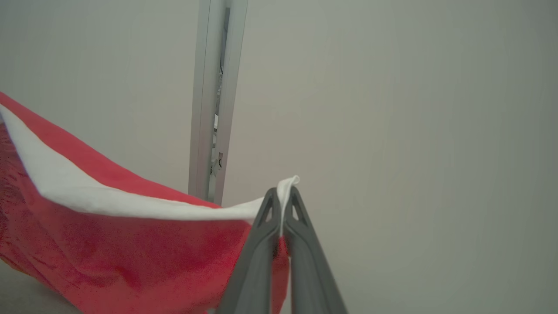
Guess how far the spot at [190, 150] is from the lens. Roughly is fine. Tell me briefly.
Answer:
0.37 metres from the camera.
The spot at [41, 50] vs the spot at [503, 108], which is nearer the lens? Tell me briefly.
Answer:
The spot at [503, 108], it seems.
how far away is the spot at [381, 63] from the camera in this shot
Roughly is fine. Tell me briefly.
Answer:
The camera is 0.27 metres from the spot at [381, 63].
